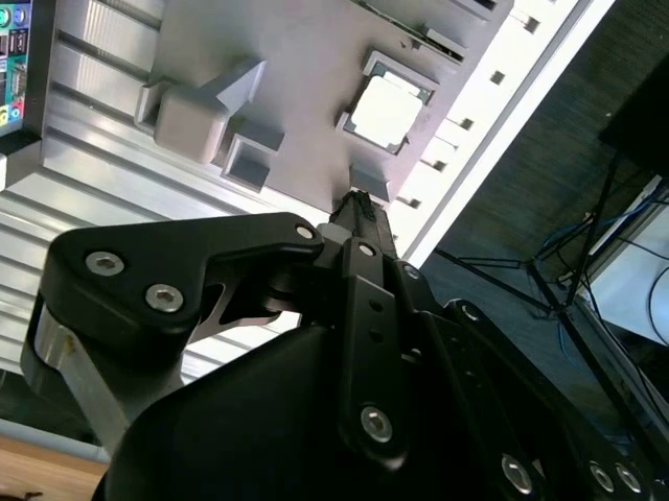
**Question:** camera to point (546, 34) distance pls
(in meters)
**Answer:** Looks like 0.297 m.

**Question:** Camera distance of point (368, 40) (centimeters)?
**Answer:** Its depth is about 29.6 cm.

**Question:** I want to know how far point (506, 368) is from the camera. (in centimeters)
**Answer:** Looks like 10.4 cm.

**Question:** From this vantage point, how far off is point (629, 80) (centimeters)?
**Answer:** I'd say 107.7 cm.

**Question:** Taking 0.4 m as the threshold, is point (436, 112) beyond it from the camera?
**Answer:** no

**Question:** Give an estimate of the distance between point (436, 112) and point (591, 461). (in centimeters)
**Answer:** Estimated: 28.1 cm.

